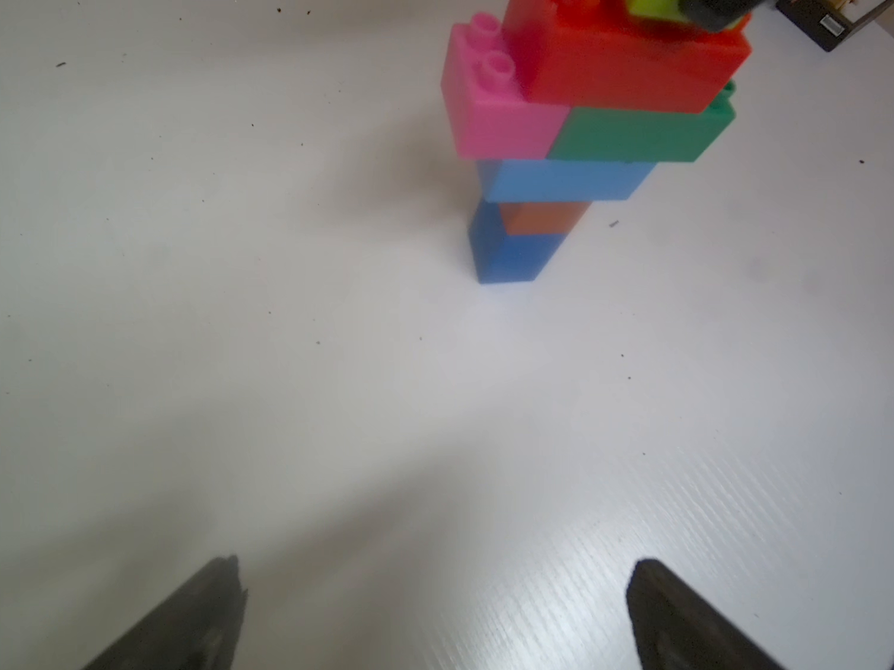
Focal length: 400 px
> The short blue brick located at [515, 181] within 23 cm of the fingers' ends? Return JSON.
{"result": true}
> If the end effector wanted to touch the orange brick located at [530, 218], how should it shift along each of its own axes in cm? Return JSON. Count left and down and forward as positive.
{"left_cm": -3.8, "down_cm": -6.1, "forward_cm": 10.5}
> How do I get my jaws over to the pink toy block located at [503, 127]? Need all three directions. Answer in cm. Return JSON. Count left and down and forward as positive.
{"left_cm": -1.9, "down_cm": -9.1, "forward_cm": 6.7}
